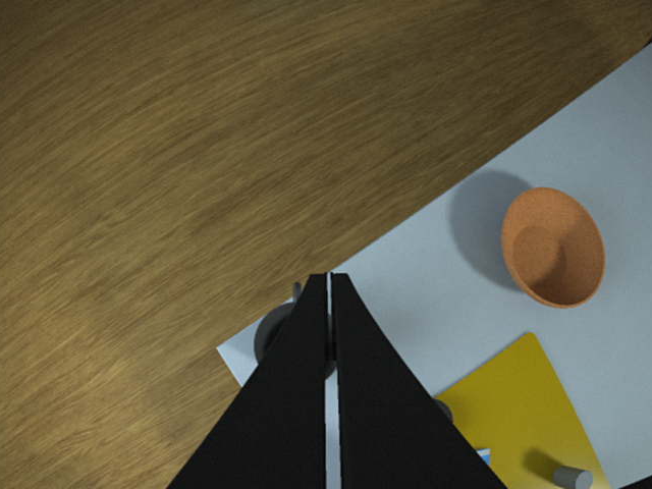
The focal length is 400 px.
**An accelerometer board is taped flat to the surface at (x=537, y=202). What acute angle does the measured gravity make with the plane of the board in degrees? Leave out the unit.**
35

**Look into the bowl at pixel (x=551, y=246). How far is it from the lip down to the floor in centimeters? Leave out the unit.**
5.0

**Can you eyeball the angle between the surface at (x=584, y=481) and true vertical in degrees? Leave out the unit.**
90

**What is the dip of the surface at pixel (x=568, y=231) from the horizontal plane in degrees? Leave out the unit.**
43

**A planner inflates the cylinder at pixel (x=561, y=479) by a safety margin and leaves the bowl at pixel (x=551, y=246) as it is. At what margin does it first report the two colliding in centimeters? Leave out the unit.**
22.1

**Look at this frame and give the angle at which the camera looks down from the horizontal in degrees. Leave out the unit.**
70

